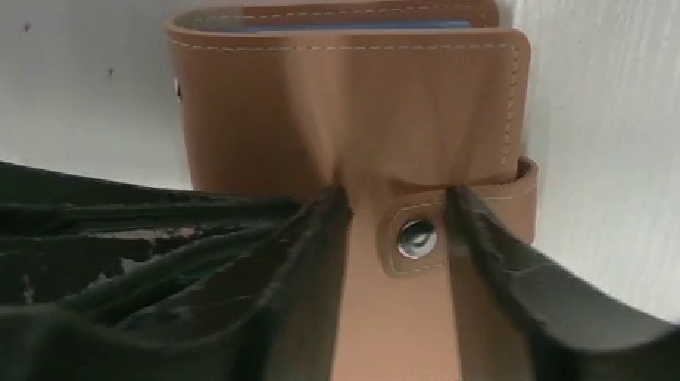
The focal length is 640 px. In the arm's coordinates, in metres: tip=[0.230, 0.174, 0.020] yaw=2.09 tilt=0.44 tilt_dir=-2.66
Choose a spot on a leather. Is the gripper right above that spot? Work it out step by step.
Leather: pixel (376, 111)
Spot straight below the gripper: (390, 198)
Gap right in the picture ≈ -0.003 m
Gap up in the picture ≈ 0.023 m
Picture right, in the arm's axes = (cos(yaw), sin(yaw)) = (cos(2.09), sin(2.09)) = (-0.496, 0.868)
Picture up, in the arm's axes = (-sin(yaw), cos(yaw)) = (-0.868, -0.496)
Move = gap right * picture right + gap up * picture up = -0.003 * (-0.496, 0.868) + 0.023 * (-0.868, -0.496) = (-0.018, -0.014) m
Target = tip + move = (0.230, 0.174) + (-0.018, -0.014) = (0.212, 0.160) m
Length of the move = sqrt((-0.018)^2 + (-0.014)^2) = 0.023 m
Lined up (within 0.02 m)? 0.023 >= 0.02, so no
